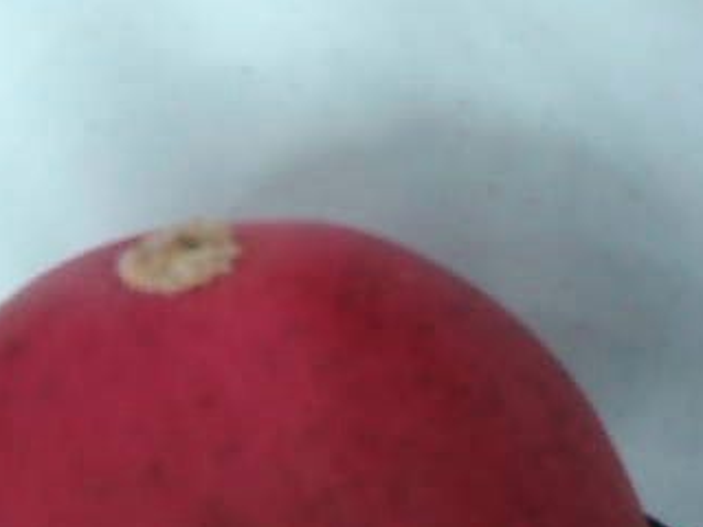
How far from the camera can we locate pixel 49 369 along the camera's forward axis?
0.077 m

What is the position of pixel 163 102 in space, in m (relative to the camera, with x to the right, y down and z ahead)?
(-0.026, -0.023, 0.138)

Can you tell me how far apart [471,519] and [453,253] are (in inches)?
2.50

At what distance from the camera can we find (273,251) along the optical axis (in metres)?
0.088

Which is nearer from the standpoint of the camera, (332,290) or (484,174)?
(332,290)

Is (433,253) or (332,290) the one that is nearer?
(332,290)

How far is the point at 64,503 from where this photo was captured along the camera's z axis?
70 millimetres

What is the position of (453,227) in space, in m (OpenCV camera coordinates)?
(0.013, -0.005, 0.134)

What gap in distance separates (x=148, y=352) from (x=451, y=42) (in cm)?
7.2

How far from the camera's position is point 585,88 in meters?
0.129

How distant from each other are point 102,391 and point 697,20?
0.089 metres

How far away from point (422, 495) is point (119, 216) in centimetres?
8.0

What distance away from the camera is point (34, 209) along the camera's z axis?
0.141m

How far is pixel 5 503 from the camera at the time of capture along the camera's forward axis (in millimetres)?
71

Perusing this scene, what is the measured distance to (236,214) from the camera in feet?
0.454

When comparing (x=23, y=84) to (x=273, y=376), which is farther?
(x=23, y=84)

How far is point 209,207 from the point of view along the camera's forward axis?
13.9cm

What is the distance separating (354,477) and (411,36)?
2.97 inches

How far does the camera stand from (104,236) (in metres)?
0.141

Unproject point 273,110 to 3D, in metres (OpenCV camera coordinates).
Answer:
(-0.011, -0.021, 0.137)

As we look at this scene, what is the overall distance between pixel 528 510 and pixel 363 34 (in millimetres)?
76
